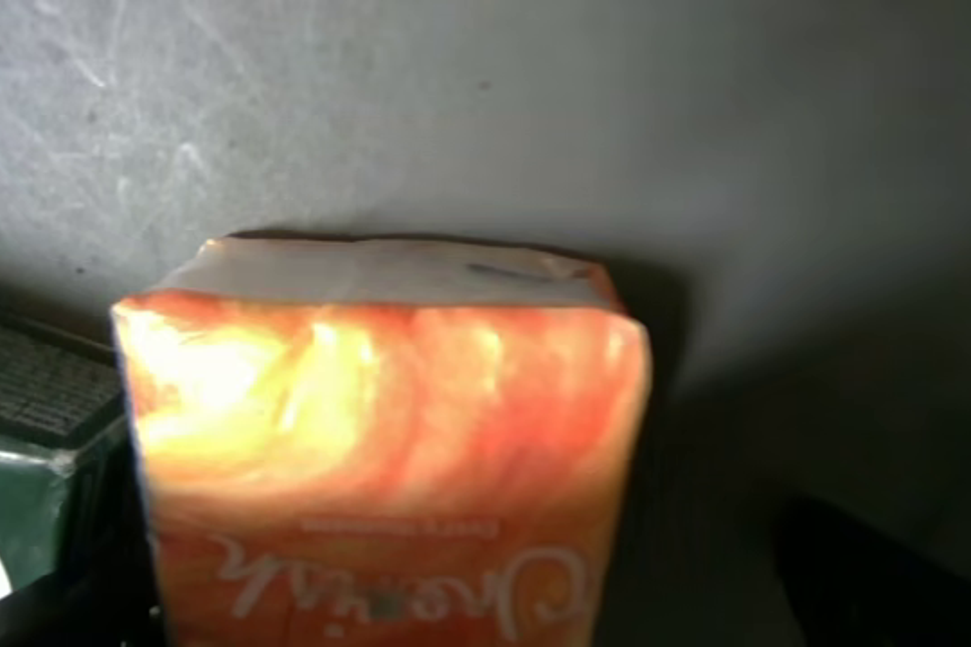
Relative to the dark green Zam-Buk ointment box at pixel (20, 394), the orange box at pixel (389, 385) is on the right in the image.
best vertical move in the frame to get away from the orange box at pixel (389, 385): down
